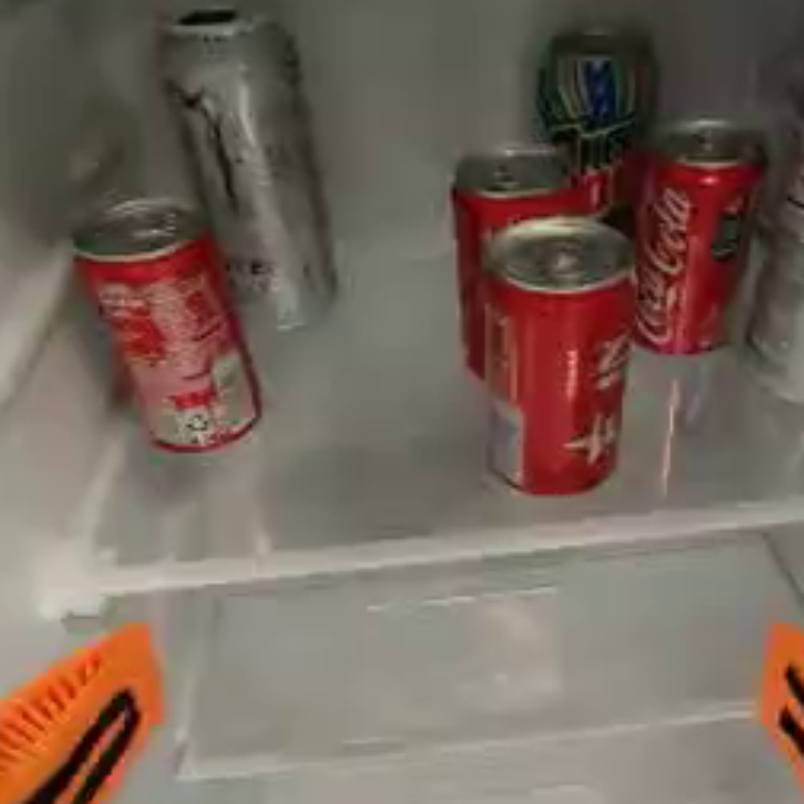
If you widened the canvas to add room next to the multicoloured can at pixel <703, 180> on the side away from the partly hidden red can at pixel <553, 282>, which edge would you extend, left or right?
right

When the wrist drifts left in the image from above the partly hidden red can at pixel <553, 282>, is it going toward or away from the multicoloured can at pixel <703, 180>?
away from

